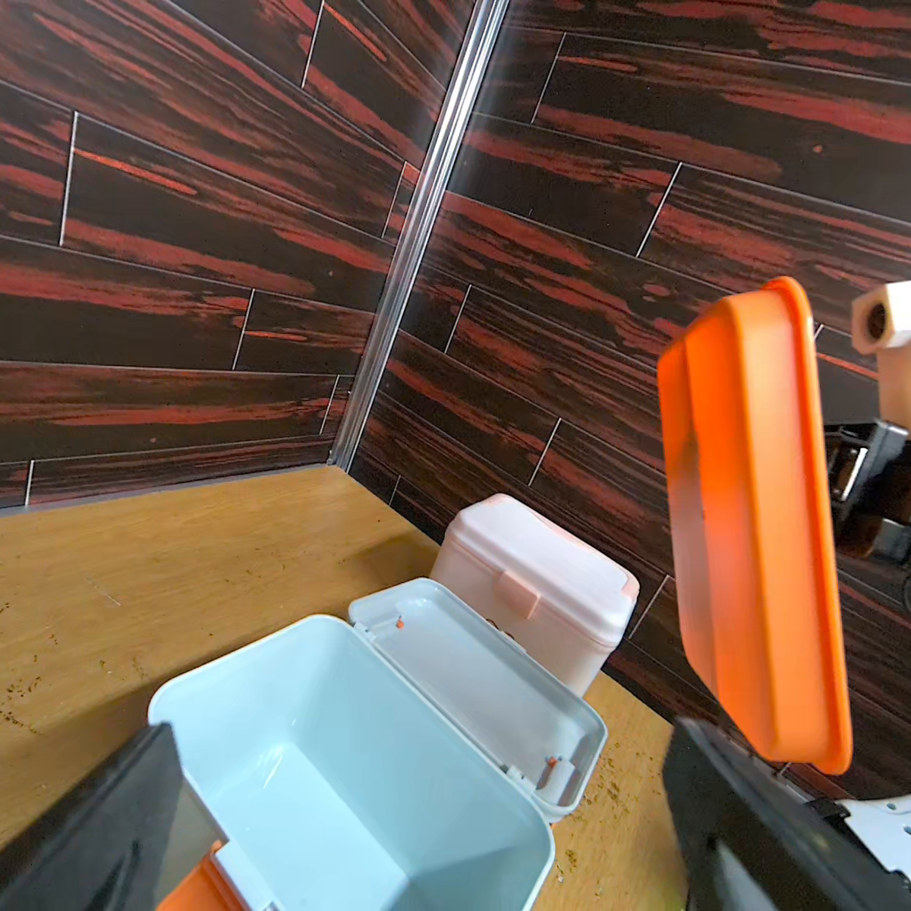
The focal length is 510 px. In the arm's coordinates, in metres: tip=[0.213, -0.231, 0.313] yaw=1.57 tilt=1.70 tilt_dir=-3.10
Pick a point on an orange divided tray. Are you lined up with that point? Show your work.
Orange divided tray: pixel (754, 537)
Where the gripper would land if lowered straight down: below the picture
Gap right in the picture ≈ 0.154 m
Gap up in the picture ≈ 0.134 m
Picture right, in the arm's axes = (cos(yaw), sin(yaw)) = (cos(1.57), sin(1.57)) = (0.001, 1.000)
Picture up, in the arm's axes = (-sin(yaw), cos(yaw)) = (-1.000, 0.001)
Move = gap right · picture right + gap up · picture up = 0.154 · (0.001, 1.000) + 0.134 · (-1.000, 0.001) = (-0.134, 0.154) m
New position = tip + move = (0.213, -0.231) + (-0.134, 0.154) = (0.079, -0.077) m
Distance to move = √((-0.134)² + 0.154²) = 0.204 m
Lined up (within 0.02 m)? 0.204 ≥ 0.02, so no
